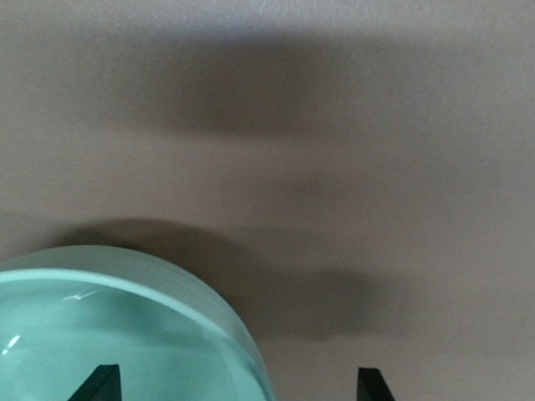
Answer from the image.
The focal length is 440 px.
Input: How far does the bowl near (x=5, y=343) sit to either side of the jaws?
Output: Estimate: 0.10 meters left.
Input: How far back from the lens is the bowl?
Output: Roughly 0.17 meters.
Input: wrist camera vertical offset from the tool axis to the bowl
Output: Around 0.01 meters up, I think.
